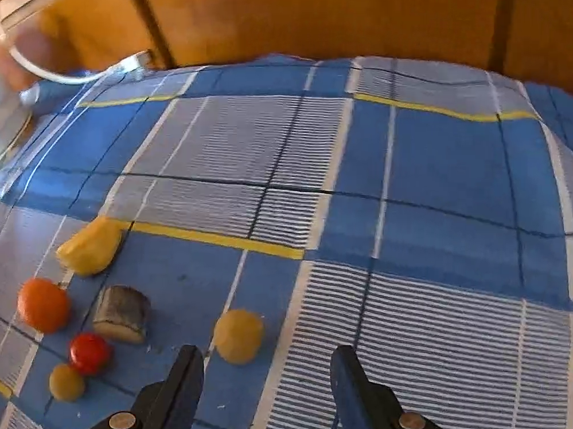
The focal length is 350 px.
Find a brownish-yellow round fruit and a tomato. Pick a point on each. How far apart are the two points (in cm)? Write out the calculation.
Brownish-yellow round fruit: at (240, 329), depth ~ 17.4 cm
Tomato: at (90, 351), depth ~ 18.4 cm
Difference across the image ~ 9.2 cm
Depth difference = 18.4 - 17.4 = 1.0 cm
Distance = sqrt(difference across the image**2 + depth difference**2) = sqrt(9.2**2 + 1.0**2) = 9.3 cm
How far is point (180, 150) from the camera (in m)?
0.281
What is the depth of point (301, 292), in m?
0.197
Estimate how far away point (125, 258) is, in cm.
23.7
